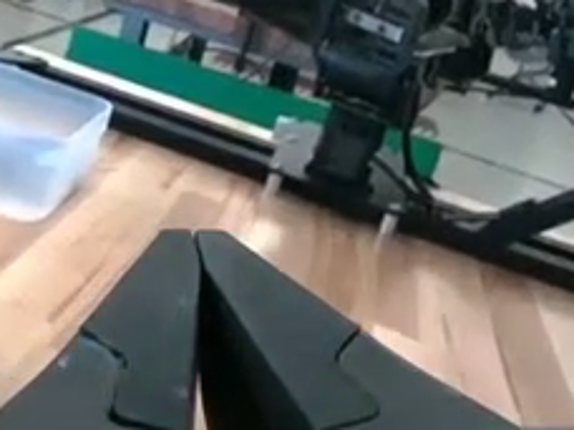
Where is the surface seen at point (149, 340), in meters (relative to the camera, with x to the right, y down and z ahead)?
(-0.012, 0.011, 0.073)

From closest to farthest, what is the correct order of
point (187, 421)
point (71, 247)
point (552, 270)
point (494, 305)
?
point (187, 421) → point (71, 247) → point (494, 305) → point (552, 270)

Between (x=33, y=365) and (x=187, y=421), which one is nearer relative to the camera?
(x=187, y=421)

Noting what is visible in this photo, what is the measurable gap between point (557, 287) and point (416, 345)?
0.244 metres

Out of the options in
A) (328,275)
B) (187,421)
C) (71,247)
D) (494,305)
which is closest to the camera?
(187,421)

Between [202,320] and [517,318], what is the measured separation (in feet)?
2.067

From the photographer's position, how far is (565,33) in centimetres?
188.0

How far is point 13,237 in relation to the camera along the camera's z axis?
1.703 feet

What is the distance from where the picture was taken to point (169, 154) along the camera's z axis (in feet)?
2.507

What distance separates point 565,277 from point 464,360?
235mm

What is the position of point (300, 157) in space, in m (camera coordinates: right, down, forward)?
(0.010, -0.057, 0.806)

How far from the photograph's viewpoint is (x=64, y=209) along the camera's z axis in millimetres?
580

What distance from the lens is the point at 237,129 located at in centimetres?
84.6

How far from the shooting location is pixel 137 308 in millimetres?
80

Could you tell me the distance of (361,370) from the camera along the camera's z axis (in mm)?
71

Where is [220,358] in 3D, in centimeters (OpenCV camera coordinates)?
(-0.7, 1.5, 8.8)

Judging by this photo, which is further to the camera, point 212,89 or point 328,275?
point 212,89

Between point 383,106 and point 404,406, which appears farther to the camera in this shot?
point 383,106

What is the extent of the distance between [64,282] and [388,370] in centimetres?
44.7

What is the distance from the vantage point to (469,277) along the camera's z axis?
2.401ft

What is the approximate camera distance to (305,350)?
2.91 inches

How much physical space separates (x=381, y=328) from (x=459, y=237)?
0.215 m

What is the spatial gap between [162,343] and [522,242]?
2.469 ft
